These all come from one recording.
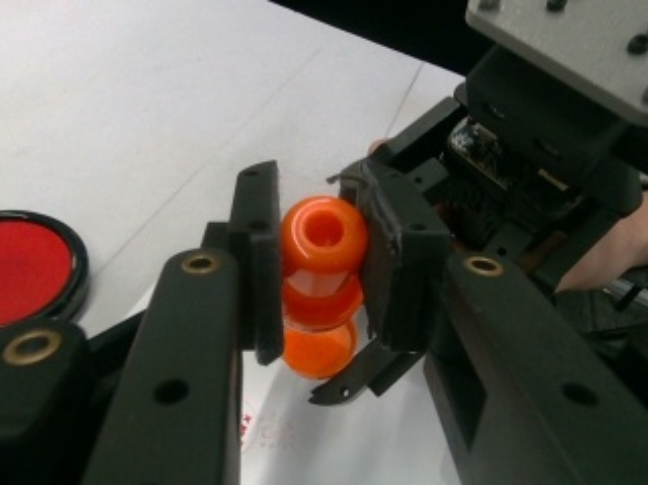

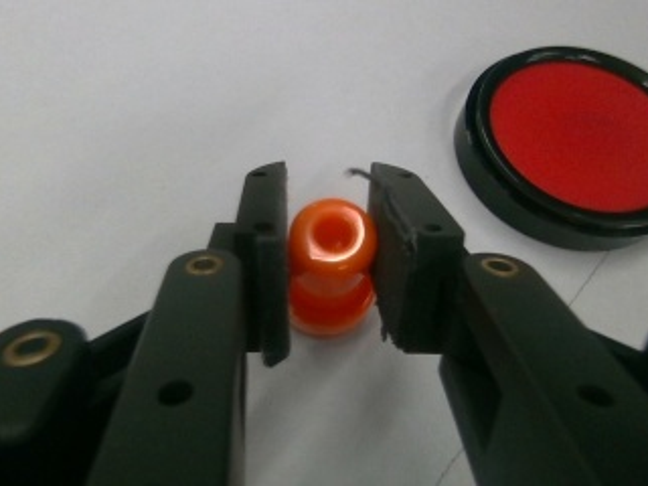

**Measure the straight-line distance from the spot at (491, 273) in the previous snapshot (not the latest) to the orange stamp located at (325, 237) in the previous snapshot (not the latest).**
Somewhere around 41 mm.

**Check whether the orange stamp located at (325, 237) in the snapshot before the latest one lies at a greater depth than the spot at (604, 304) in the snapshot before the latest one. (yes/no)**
no

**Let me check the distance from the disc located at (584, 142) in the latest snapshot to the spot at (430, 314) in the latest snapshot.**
About 85 mm apart.

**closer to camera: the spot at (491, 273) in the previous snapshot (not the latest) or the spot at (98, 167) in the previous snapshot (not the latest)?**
The spot at (491, 273) in the previous snapshot (not the latest) is nearer the lens.

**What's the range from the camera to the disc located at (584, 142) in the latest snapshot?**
The camera is 133 mm from the disc located at (584, 142) in the latest snapshot.

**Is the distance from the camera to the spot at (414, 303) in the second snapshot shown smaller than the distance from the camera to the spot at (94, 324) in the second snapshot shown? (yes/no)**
yes

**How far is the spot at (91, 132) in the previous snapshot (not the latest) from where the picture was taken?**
I'd say 258 mm.

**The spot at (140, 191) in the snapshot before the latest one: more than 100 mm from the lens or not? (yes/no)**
yes

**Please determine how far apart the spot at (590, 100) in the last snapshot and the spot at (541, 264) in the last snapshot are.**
It comes to 55 mm.

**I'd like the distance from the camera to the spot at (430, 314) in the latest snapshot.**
The depth is 85 mm.

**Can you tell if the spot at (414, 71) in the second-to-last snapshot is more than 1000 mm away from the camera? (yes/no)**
no

